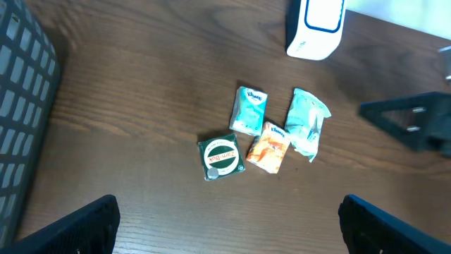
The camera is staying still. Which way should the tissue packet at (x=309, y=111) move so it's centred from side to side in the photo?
Left.

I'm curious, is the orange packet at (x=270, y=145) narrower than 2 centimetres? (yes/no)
No.

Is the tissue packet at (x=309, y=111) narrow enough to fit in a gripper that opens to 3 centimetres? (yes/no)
No.

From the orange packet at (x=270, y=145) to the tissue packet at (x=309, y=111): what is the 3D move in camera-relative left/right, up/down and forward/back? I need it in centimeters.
Right 7 centimetres; up 6 centimetres; forward 3 centimetres.

